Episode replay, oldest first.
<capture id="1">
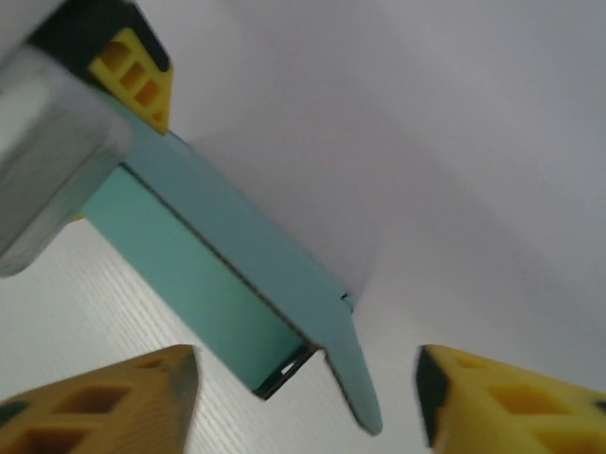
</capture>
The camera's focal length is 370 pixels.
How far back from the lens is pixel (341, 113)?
Approximately 9.4 in.
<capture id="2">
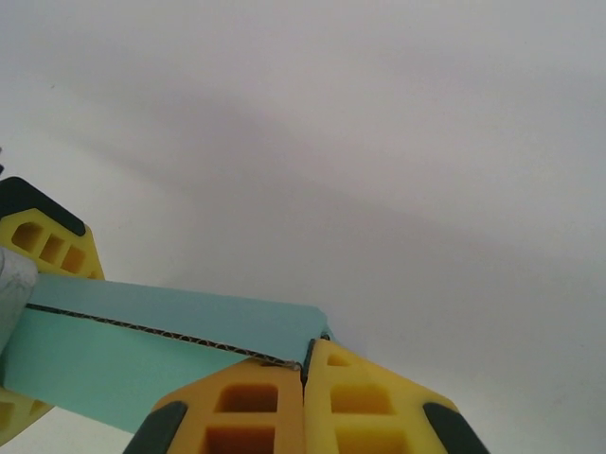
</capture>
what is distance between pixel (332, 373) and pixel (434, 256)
About 6.2 in.
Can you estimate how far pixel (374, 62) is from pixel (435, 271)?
Somewhere around 6.8 in.
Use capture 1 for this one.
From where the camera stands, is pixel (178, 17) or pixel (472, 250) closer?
It looks like pixel (472, 250) is nearer.
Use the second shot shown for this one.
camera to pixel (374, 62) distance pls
Maybe 11.3 in.
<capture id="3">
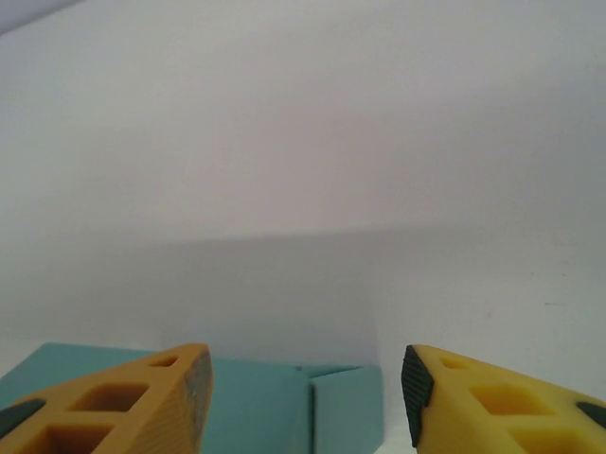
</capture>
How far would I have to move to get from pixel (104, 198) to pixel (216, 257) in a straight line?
About 6.1 in.
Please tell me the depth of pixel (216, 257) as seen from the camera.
The depth is 11.2 in.
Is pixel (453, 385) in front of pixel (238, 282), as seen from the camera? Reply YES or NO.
YES
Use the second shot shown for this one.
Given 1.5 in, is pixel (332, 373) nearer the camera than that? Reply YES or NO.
NO
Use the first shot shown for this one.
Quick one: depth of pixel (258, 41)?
Its depth is about 10.1 in.
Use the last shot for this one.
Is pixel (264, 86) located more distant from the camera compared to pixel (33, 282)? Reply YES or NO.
NO
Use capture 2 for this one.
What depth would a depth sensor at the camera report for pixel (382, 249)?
Approximately 8.8 in.
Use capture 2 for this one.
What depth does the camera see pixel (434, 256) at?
8.5 in.
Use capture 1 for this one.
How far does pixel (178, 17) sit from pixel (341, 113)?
5.7 in or so.
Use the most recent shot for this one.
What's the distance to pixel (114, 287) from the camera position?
It's roughly 12.6 in from the lens.
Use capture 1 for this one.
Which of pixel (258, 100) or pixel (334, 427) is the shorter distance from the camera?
Pixel (334, 427) is closer.
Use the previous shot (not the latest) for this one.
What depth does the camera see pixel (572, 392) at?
It's about 6.8 in away.
